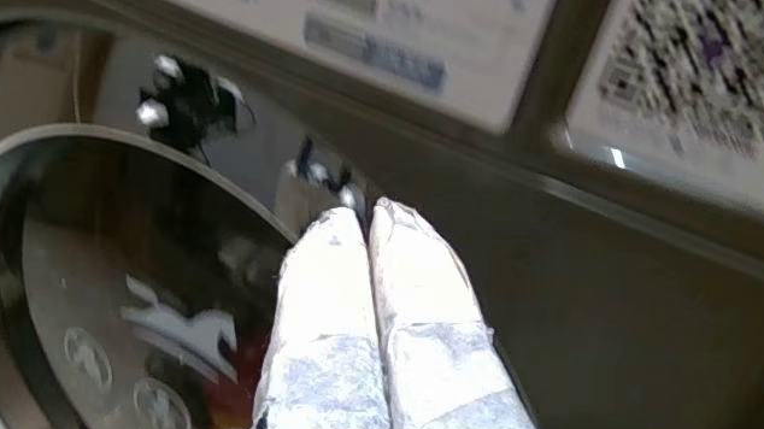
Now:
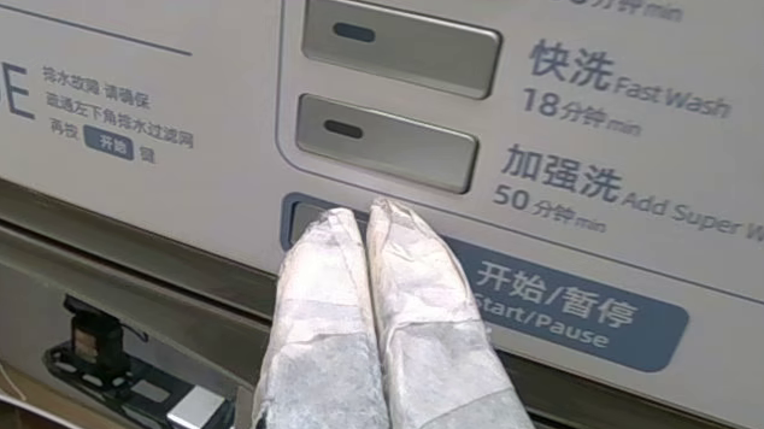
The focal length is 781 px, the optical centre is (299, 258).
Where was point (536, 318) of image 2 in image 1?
[420, 88]
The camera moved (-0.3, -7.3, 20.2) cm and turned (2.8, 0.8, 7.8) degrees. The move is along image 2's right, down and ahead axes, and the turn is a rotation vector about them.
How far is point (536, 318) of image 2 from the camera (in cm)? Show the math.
Match in image 1: (420, 88)
Lens distortion: small
Without the rotation = (420, 88) rotated by (-2.8, -0.8, -7.8) degrees = (386, 114)
Parallax in y = 114 - 318 = -204 px
Pixels from centre = 114 - 258 = -144 px
Depth = (focal length * move down - pixels from centre * move ahead) / parallax = (781 * (-7.3) - (-144) * 20.2) / (-204) = (-5701.3 - (-2908.8)) / (-204) = -2792.5 / (-204) = 13.7 cm
